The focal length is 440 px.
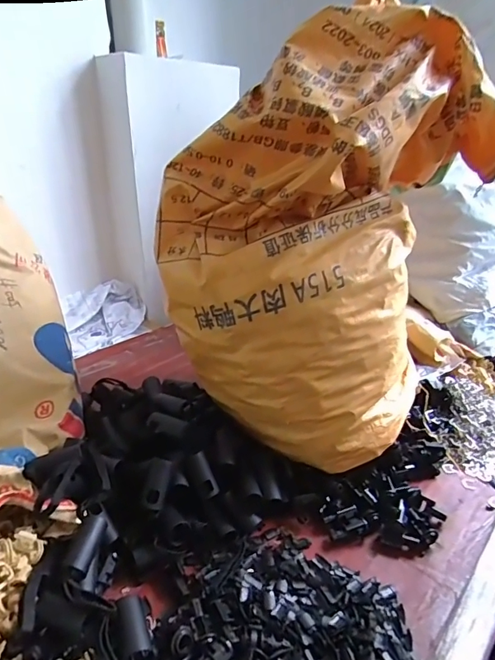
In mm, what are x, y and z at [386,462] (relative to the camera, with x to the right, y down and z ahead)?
(213, 203, 666)

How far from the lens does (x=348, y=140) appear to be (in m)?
0.486

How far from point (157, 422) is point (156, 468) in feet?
0.257

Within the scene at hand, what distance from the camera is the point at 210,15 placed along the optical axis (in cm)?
155.6

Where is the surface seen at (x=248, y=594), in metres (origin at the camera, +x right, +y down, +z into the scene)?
(0.002, 0.305, 0.509)

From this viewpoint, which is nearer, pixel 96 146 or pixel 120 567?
pixel 120 567

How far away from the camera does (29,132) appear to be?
1105 mm

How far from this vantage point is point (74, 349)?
112.0 centimetres

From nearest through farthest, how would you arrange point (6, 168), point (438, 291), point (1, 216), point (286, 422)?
1. point (286, 422)
2. point (1, 216)
3. point (438, 291)
4. point (6, 168)

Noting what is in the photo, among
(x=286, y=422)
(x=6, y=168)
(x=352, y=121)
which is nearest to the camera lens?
(x=352, y=121)

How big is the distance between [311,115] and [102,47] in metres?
0.892

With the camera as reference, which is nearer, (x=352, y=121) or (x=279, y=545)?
(x=352, y=121)

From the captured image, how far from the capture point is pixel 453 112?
564 mm

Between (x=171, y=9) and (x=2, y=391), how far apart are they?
149.0 cm

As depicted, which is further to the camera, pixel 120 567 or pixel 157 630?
pixel 120 567

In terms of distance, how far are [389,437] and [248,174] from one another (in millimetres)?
430

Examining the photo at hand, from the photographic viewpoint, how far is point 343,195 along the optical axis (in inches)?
23.95

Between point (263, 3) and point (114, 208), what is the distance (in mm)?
915

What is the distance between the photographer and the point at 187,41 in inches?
63.49

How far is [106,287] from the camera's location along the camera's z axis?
4.213 ft

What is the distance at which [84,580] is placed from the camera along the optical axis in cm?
49.4

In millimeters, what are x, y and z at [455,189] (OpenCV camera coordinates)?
(450, -304, 935)

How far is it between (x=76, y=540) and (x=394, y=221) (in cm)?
57.9
